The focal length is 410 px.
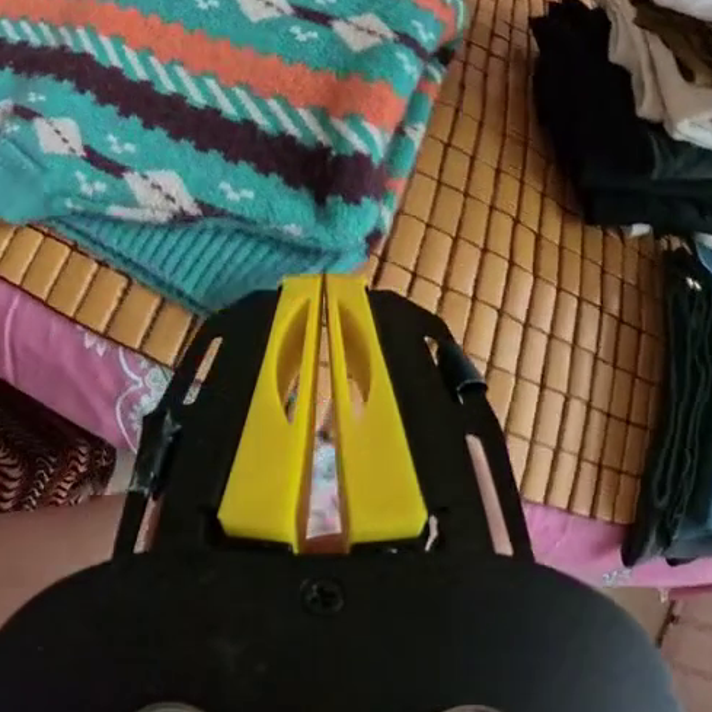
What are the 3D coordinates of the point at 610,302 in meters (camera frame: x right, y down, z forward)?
(0.209, -0.036, 0.299)

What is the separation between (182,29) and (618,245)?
386 mm

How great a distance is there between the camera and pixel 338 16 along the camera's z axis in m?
0.208

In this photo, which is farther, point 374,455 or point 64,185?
point 64,185

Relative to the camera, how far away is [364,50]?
210 millimetres

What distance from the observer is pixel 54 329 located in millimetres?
206

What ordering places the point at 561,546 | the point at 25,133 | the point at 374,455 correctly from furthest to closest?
the point at 561,546
the point at 25,133
the point at 374,455

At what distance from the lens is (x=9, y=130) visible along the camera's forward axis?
0.570 feet

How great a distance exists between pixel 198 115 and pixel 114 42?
0.308 feet

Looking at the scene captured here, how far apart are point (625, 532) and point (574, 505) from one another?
0.069m

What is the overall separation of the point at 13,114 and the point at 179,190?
0.461ft

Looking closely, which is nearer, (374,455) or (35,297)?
(374,455)

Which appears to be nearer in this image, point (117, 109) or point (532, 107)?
point (117, 109)

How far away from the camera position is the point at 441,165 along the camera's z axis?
0.279 metres

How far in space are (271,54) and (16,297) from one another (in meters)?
0.224

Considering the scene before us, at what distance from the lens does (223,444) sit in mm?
73

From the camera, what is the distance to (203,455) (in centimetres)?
7.2

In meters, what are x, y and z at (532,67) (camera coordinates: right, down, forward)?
(0.187, -0.281, 0.326)

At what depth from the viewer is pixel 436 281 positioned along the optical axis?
265 mm

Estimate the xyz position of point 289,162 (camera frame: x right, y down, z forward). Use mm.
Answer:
(-38, -109, 213)

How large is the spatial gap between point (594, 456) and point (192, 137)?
0.346 m

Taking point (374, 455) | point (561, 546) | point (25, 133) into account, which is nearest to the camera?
point (374, 455)

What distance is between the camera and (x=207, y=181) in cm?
20.6
